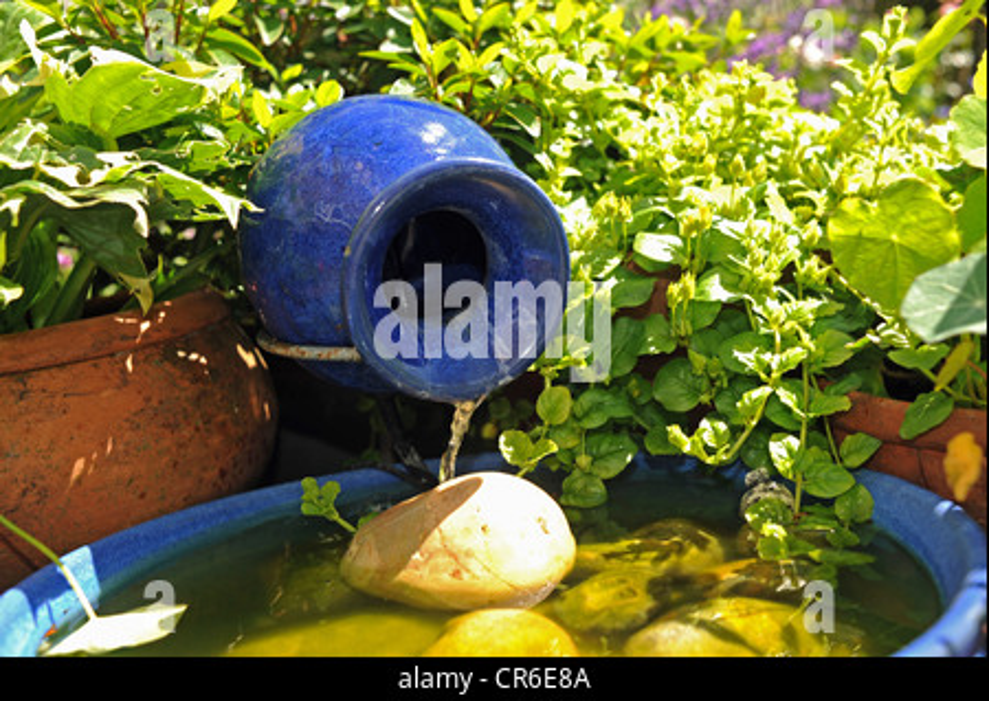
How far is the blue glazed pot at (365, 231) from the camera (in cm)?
76.1
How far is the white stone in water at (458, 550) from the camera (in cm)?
72.9
